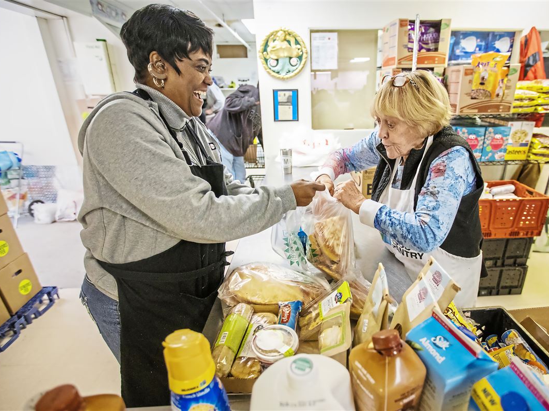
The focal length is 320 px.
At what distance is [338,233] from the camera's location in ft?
3.98

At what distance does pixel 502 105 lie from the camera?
270cm

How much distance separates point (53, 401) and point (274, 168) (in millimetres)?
2780

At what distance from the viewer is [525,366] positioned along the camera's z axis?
1.73 feet

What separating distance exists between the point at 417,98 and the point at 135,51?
3.28ft

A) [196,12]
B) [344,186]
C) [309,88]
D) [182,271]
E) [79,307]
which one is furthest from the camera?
[196,12]

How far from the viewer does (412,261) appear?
129 centimetres

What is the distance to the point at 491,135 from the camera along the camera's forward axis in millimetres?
2824

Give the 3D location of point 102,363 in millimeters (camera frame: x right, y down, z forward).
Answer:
(-1183, 1091, 2217)

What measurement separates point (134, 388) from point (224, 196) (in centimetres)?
72

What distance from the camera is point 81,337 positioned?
8.15ft

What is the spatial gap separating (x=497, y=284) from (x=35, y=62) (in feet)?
20.5

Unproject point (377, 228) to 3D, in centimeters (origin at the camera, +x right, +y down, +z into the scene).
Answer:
(39, 9, 121)

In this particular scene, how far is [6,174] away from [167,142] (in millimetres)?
4994

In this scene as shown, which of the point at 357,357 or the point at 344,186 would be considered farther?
the point at 344,186

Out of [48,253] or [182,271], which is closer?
[182,271]

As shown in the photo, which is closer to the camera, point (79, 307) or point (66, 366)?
point (66, 366)

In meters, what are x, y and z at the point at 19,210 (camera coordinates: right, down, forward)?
(-3.79, 0.08, 4.79)

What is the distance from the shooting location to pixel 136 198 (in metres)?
0.83

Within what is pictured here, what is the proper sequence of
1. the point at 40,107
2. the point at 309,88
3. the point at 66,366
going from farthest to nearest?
the point at 40,107, the point at 309,88, the point at 66,366

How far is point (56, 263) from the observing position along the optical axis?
11.8 feet

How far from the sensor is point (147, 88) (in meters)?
1.01

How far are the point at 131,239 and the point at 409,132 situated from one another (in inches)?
43.1
